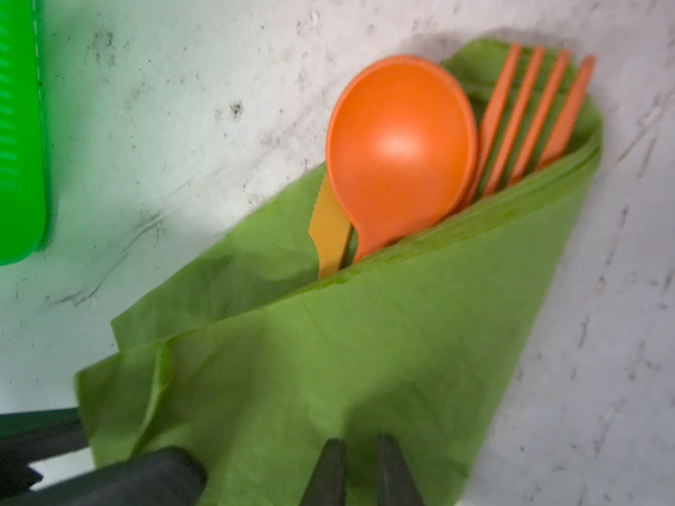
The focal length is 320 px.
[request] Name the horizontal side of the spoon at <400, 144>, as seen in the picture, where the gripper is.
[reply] left
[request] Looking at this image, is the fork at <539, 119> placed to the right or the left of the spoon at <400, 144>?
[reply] right
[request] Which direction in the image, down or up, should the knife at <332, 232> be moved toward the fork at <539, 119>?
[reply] up
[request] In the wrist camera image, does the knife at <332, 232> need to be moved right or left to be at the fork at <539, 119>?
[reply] right
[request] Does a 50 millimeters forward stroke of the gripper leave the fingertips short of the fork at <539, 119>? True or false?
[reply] false
